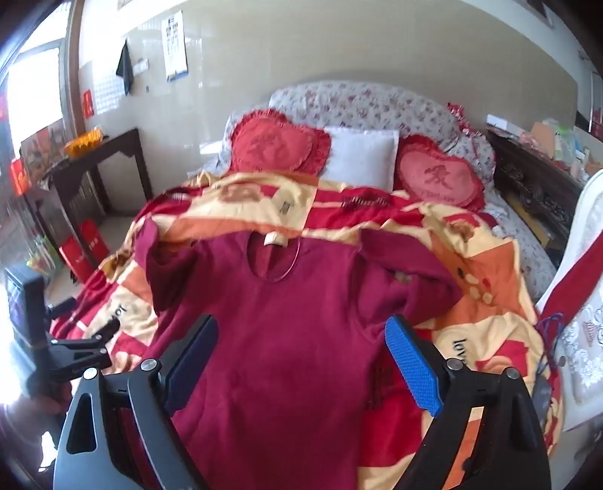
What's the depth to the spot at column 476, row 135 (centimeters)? roughly 86.6 centimeters
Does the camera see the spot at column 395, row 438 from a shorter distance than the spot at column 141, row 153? yes
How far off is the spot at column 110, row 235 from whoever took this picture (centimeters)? roughly 156.8 centimeters
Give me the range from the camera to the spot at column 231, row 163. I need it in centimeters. roughly 94.0 centimeters
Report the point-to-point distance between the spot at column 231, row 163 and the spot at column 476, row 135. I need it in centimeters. roughly 127.5 centimeters
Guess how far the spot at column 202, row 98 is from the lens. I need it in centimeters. roughly 115.6 centimeters
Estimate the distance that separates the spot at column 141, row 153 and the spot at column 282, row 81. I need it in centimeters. roughly 127.2 centimeters
